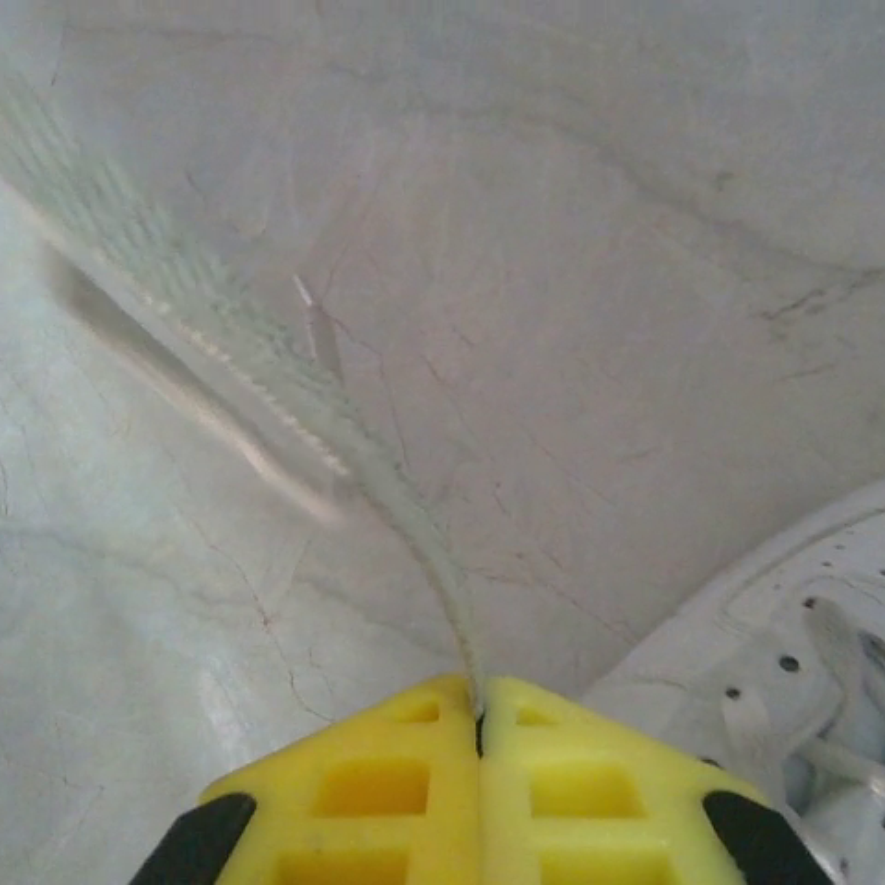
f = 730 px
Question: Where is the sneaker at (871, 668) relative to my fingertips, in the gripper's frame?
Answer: Right 3.1 in; down 1.2 in; forward 1.6 in.

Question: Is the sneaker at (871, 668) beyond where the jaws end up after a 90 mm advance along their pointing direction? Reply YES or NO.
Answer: NO.

